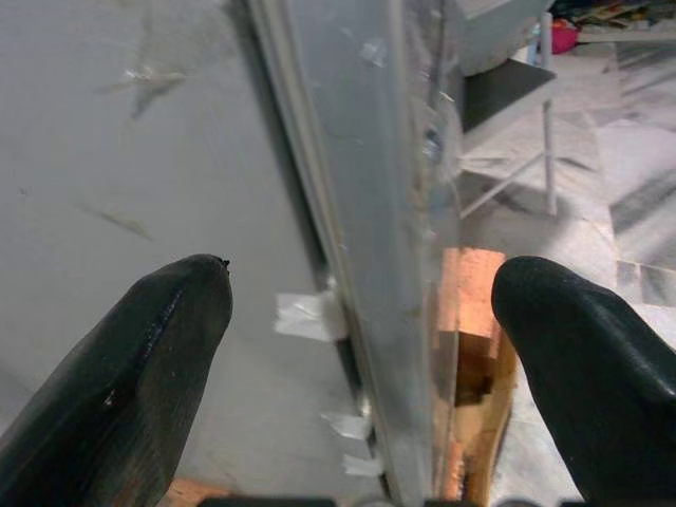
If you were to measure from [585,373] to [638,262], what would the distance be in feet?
3.780

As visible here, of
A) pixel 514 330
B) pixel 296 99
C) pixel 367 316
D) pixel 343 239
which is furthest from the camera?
pixel 367 316

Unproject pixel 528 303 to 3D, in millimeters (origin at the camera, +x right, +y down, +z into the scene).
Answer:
(39, 10, 91)

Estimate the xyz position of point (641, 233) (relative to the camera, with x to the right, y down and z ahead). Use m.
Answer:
(0.749, -0.050, 1.073)

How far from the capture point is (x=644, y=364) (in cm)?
6.1

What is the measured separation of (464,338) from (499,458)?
0.768ft

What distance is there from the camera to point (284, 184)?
159 millimetres

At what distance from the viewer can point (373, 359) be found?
0.235 meters

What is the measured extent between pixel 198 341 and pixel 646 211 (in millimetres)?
1337

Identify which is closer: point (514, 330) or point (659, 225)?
point (514, 330)

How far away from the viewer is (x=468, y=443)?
2.543ft

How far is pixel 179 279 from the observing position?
79 mm

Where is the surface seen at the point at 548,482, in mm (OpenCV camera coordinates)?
(354, 387, 734)

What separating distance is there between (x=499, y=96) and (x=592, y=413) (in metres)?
0.949

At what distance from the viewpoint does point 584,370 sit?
69mm

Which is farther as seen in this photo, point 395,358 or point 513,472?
point 513,472

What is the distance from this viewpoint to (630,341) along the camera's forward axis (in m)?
0.065

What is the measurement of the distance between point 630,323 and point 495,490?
0.805 m

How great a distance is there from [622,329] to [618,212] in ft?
4.191

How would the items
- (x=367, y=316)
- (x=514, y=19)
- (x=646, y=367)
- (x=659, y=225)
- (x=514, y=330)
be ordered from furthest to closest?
(x=659, y=225) → (x=514, y=19) → (x=367, y=316) → (x=514, y=330) → (x=646, y=367)

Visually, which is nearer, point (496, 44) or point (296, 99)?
point (296, 99)

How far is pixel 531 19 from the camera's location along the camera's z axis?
2.943 feet

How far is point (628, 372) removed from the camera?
6.2cm
